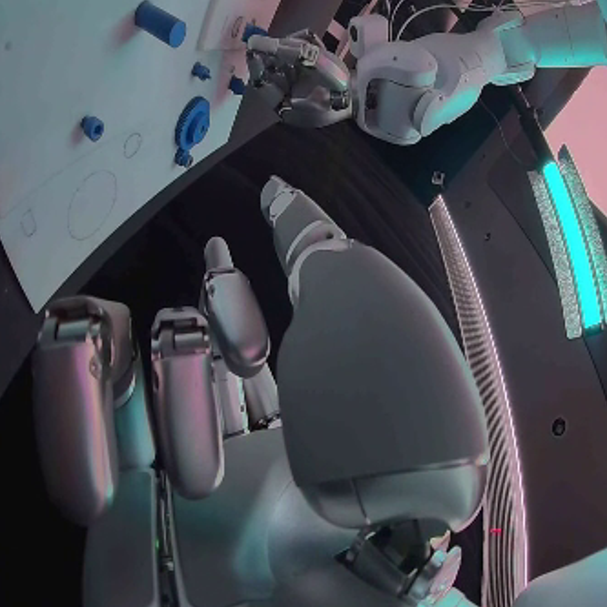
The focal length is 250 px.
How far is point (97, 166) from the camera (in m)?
0.168
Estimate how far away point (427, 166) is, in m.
2.508
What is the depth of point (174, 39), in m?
0.117
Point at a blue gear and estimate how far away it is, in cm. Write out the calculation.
Position in the image: (192, 124)
Opposite edges: (175, 160), (205, 100)
Size in the image = sqrt((205 - 175)^2 + (160 - 100)^2) = 67 px
Actual size ≈ 7.3 cm
Depth = focal length * actual size / size in the image = 250 * 7.3 / 67 = 27.2 cm
